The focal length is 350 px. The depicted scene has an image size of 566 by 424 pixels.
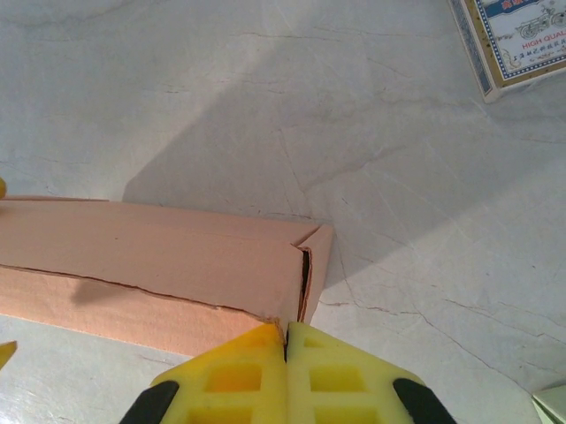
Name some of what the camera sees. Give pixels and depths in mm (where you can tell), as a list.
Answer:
- printed box (522, 40): 174 mm
- paper box (177, 256)

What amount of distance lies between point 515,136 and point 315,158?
110 mm

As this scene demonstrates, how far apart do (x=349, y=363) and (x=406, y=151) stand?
158 mm

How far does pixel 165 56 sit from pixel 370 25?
137 mm

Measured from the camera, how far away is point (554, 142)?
0.606ft

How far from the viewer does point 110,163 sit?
0.243m

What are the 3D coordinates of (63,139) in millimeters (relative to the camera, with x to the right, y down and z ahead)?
(-158, -54, 252)

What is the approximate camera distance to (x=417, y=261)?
0.645 feet

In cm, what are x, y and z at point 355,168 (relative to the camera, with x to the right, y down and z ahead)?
(4.5, -2.7, 20.7)

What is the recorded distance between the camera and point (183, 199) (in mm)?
230

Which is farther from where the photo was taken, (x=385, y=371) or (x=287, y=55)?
(x=287, y=55)

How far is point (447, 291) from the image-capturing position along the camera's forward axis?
0.631ft

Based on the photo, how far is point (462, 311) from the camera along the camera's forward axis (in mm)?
190

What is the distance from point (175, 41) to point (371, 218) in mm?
178

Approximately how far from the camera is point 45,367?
0.246 m

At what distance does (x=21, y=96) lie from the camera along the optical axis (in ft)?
0.862

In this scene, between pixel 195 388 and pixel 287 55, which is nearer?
pixel 195 388

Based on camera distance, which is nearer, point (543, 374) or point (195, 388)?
point (195, 388)
